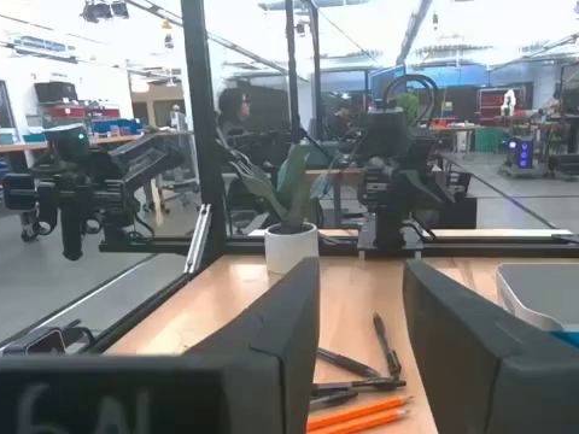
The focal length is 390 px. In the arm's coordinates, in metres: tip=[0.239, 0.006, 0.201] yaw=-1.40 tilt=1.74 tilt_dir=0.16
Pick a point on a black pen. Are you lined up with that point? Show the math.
Black pen: pixel (333, 357)
Where the gripper would land if lowered straight down: below the image
Error right in the image ≈ -0.011 m
Error up in the image ≈ 0.301 m
Image right, in the arm's axes = (cos(yaw), sin(yaw)) = (cos(-1.40), sin(-1.40)) = (0.170, -0.985)
Image up, in the arm's axes = (-sin(yaw), cos(yaw)) = (0.985, 0.170)
Move = error right × image right + error up × image up = -0.011 × (0.170, -0.985) + 0.301 × (0.985, 0.170) = (0.295, 0.062) m
Goal = tip + move = (0.239, 0.006) + (0.295, 0.062) = (0.534, 0.068) m
Distance to move = √(0.295² + 0.062²) = 0.301 m
Lined up (within 0.02 m)? 0.301 ≥ 0.02, so no
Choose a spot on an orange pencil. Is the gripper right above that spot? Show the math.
Orange pencil: pixel (360, 409)
Where the gripper would land if lowered straight down: below the image
Error right in the image ≈ 0.012 m
Error up in the image ≈ 0.218 m
Image right, in the arm's axes = (cos(yaw), sin(yaw)) = (cos(-1.40), sin(-1.40)) = (0.170, -0.985)
Image up, in the arm's axes = (-sin(yaw), cos(yaw)) = (0.985, 0.170)
Move = error right × image right + error up × image up = 0.012 × (0.170, -0.985) + 0.218 × (0.985, 0.170) = (0.217, 0.025) m
Goal = tip + move = (0.239, 0.006) + (0.217, 0.025) = (0.456, 0.031) m
Distance to move = √(0.217² + 0.025²) = 0.218 m
Lined up (within 0.02 m)? 0.218 ≥ 0.02, so no
